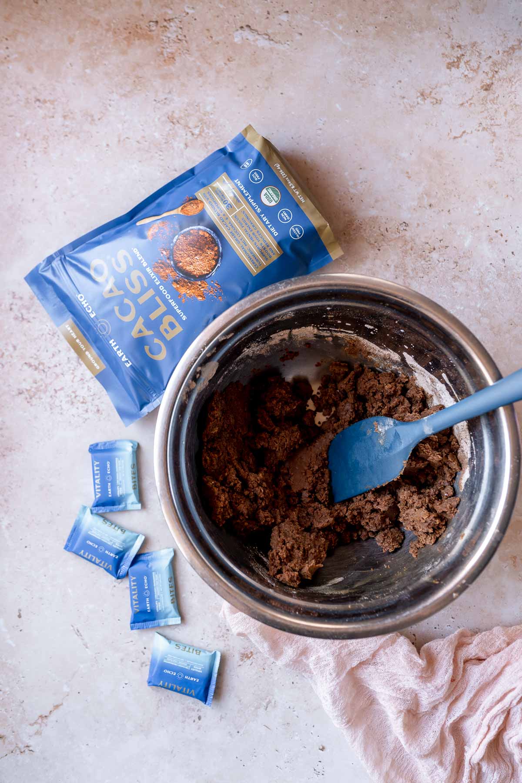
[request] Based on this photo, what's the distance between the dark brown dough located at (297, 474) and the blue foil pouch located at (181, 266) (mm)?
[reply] 197 millimeters.
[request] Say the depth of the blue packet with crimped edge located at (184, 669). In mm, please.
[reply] 614 millimeters.
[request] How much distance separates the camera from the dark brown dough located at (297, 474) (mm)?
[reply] 571 millimeters.
